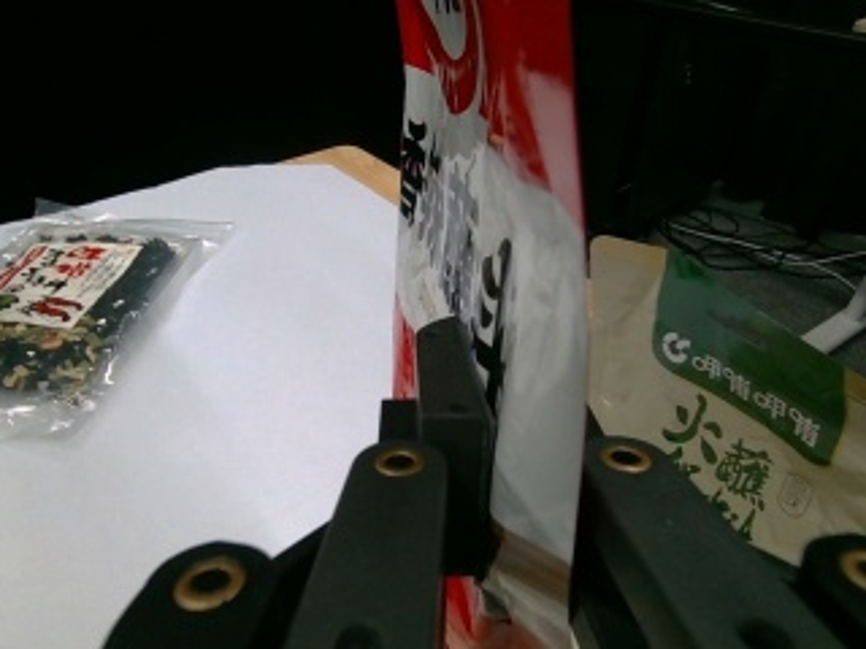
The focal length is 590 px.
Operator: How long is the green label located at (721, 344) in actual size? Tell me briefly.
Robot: 7.0 centimeters, roughly.
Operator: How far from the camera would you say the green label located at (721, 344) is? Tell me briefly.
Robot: About 20.1 centimeters.
